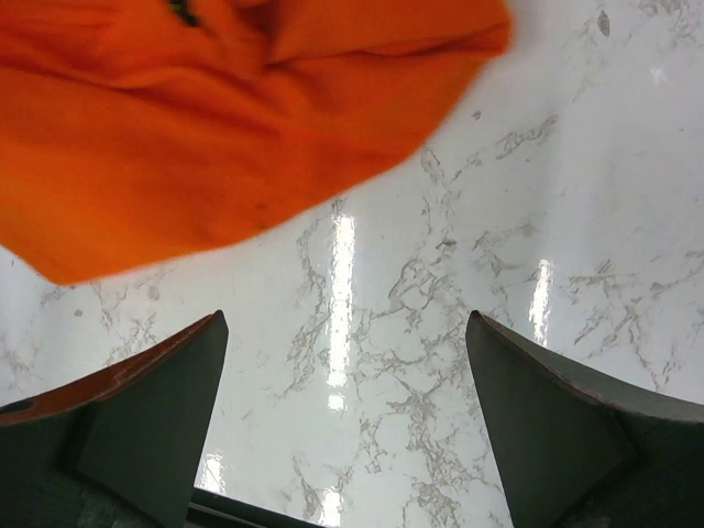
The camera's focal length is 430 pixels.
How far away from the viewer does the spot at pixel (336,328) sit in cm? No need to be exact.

In camera coordinates, the spot at pixel (336,328) has a depth of 31cm.

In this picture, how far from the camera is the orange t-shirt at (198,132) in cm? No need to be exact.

The distance between the lens and the orange t-shirt at (198,132) is 29cm.

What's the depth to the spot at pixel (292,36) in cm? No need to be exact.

Looking through the camera, the spot at pixel (292,36) is about 25cm away.

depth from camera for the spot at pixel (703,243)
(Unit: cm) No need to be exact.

The spot at pixel (703,243) appears at a camera distance of 23cm.

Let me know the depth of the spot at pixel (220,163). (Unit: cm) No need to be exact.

In this image, the depth of the spot at pixel (220,163) is roughly 30cm.

